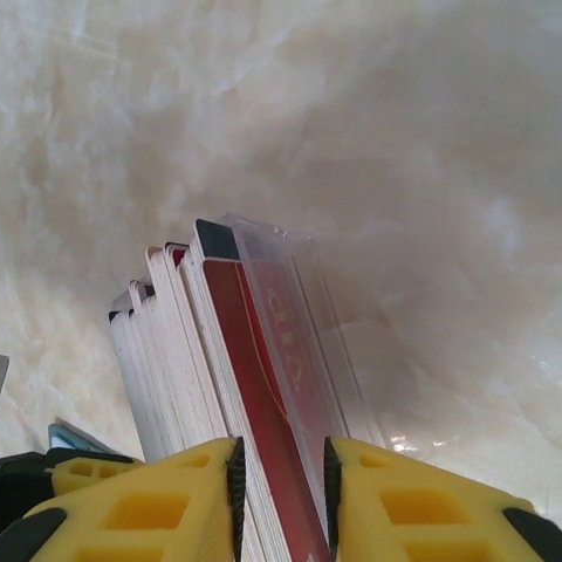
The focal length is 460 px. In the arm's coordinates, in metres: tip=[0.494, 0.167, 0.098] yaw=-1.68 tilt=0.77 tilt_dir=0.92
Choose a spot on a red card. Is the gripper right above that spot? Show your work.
Red card: pixel (253, 386)
Going straight down, the gripper lands at: (439, 372)
Gap right in the picture ≈ -0.026 m
Gap up in the picture ≈ 0.006 m (as if seen from straight overhead; perspective puts the point's pixel below the landing spot)
Picture right, in the arm's axes = (cos(yaw), sin(yaw)) = (cos(-1.68), sin(-1.68)) = (-0.109, -0.994)
Picture up, in the arm's axes = (-sin(yaw), cos(yaw)) = (0.994, -0.109)
Move = gap right * picture right + gap up * picture up = -0.026 * (-0.109, -0.994) + 0.006 * (0.994, -0.109) = (0.009, 0.025) m
Goal = tip + move = (0.494, 0.167) + (0.009, 0.025) = (0.503, 0.192) m
Length of the move = sqrt(0.009^2 + 0.025^2) = 0.027 m
Lined up (within 0.02 m)? 0.027 >= 0.02, so no
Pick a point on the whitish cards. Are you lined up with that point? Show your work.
Whitish cards: pixel (159, 351)
Going straight down, the gripper lands at: (439, 372)
Gap right in the picture ≈ -0.064 m
Gap up in the picture ≈ 0.010 m
Picture right, in the arm's axes = (cos(yaw), sin(yaw)) = (cos(-1.68), sin(-1.68)) = (-0.109, -0.994)
Picture up, in the arm's axes = (-sin(yaw), cos(yaw)) = (0.994, -0.109)
Move = gap right * picture right + gap up * picture up = -0.064 * (-0.109, -0.994) + 0.010 * (0.994, -0.109) = (0.017, 0.063) m
Goal = tip + move = (0.494, 0.167) + (0.017, 0.063) = (0.511, 0.230) m
Length of the move = sqrt(0.017^2 + 0.063^2) = 0.065 m
Lined up (within 0.02 m)? 0.065 >= 0.02, so no
